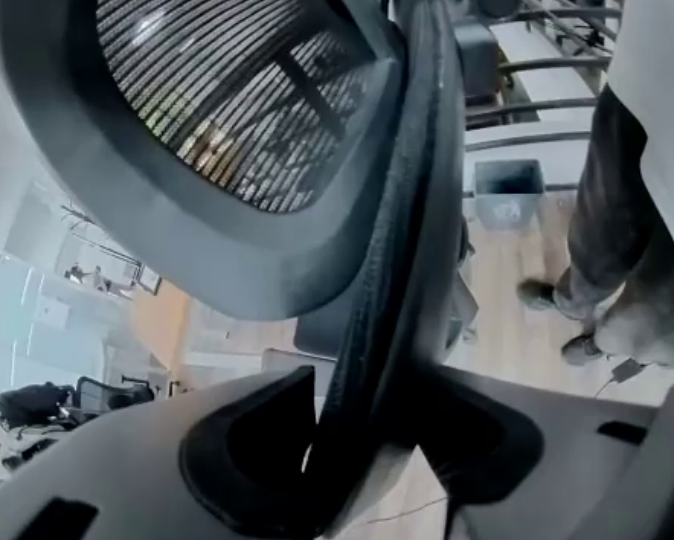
Tell me the distance from the camera to the spot at 563,372. Tell me briefly.
Estimated at 59.7 centimetres.
Tell me if the spot at 494,258 is beyond 130 centimetres from the camera.
no
Could you estimate how far the spot at 528,223 is from the camera? Tell me briefly.
It's roughly 80.0 centimetres from the lens.
What's the range from the camera to the spot at 532,351? Tell me briefly.
That's 69.1 centimetres.
